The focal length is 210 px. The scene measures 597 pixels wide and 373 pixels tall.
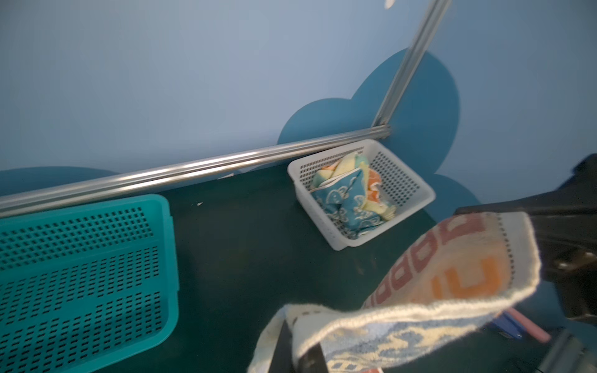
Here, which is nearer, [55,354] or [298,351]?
[298,351]

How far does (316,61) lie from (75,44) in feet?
1.43

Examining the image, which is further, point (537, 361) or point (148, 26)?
point (537, 361)

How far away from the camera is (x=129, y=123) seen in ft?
1.35

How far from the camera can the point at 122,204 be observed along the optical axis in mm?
388

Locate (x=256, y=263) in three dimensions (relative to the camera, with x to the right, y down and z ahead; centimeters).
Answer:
(-8.6, 13.1, 47.1)

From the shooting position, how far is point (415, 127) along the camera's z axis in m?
0.66

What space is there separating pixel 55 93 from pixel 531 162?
36.25 inches

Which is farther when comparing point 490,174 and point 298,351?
point 490,174

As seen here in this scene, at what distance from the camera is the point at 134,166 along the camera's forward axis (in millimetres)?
476

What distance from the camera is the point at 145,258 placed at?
1.420 ft

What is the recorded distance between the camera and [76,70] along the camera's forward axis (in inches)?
12.87

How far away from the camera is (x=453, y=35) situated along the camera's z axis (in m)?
0.53

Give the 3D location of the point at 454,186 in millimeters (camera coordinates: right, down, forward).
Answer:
(464, -39, 604)

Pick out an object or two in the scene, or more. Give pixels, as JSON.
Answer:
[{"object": "white basket", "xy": [326, 226]}]

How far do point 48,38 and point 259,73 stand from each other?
0.32 m

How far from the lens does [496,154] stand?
511mm

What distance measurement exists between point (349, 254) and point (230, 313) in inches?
11.85
